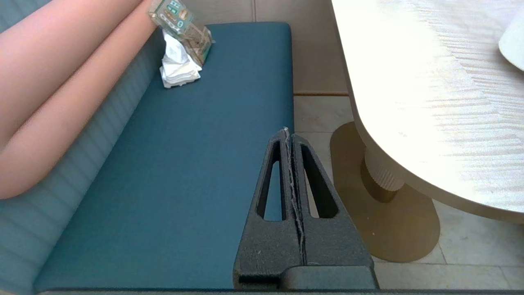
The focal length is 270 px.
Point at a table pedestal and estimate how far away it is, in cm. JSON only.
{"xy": [391, 211], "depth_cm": 111.9}
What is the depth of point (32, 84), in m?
0.528
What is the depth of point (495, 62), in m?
0.453
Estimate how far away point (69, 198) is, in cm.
66.7
